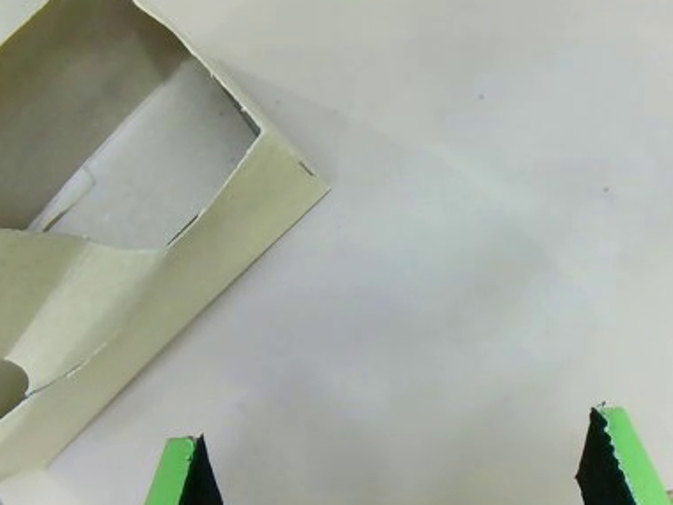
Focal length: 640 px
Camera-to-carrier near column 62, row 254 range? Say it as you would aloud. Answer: Fourteen centimetres.
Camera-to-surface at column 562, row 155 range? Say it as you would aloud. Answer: Twenty-three centimetres.
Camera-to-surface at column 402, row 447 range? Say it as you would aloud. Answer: Twenty-three centimetres.
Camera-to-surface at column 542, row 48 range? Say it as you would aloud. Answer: Twenty-four centimetres.
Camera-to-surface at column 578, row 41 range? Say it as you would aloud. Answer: Twenty-three centimetres.
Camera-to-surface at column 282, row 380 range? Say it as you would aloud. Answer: Twenty-four centimetres.
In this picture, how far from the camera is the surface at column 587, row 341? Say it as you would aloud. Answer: Twenty-two centimetres.
